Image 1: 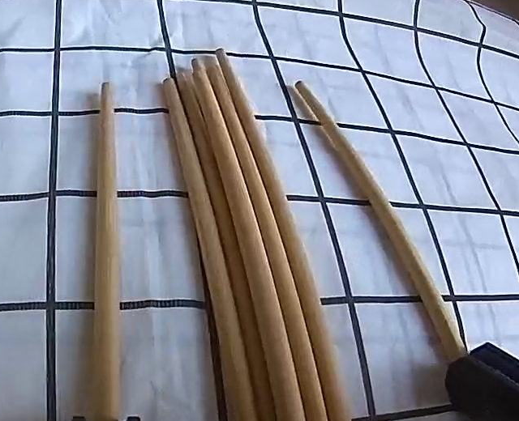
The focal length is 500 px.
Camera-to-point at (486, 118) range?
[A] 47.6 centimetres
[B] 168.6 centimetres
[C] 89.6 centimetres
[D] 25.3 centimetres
D
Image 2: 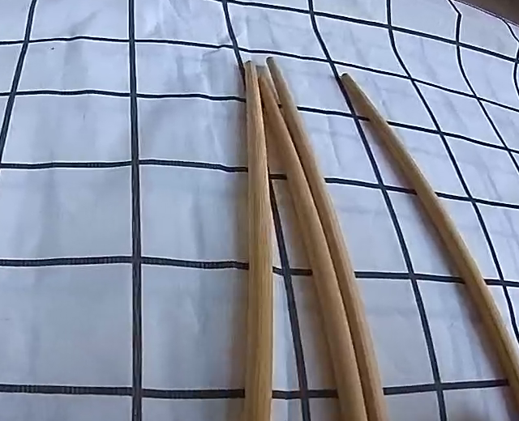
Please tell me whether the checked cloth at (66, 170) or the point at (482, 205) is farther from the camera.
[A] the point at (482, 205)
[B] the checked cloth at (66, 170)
A
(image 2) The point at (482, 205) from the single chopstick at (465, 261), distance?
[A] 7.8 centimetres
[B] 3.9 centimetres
B
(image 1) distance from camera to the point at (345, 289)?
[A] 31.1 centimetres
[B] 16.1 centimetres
B
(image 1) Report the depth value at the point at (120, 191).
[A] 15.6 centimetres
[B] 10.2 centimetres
A
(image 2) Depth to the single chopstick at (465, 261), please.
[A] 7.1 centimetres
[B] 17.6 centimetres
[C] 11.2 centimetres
B
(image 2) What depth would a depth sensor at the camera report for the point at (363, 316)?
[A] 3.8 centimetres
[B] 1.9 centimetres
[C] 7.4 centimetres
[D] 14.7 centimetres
D
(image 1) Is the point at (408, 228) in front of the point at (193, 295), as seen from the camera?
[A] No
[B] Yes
A
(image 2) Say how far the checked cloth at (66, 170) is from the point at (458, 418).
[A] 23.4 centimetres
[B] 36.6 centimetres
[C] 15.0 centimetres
C
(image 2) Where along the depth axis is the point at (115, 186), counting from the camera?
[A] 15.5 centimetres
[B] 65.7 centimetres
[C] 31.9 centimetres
A
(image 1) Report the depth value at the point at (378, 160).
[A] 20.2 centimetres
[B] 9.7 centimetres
A
